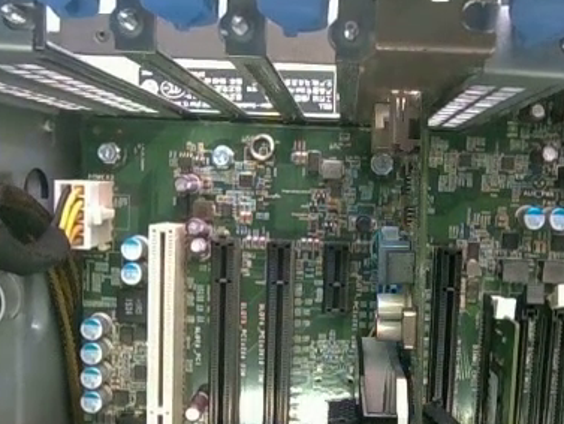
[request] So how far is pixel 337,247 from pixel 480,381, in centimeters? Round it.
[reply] about 7 cm
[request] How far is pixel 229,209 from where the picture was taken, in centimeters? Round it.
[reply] about 22 cm
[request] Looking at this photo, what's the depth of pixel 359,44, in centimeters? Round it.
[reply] about 11 cm
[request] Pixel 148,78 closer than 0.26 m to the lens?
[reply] yep
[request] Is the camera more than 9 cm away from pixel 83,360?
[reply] yep
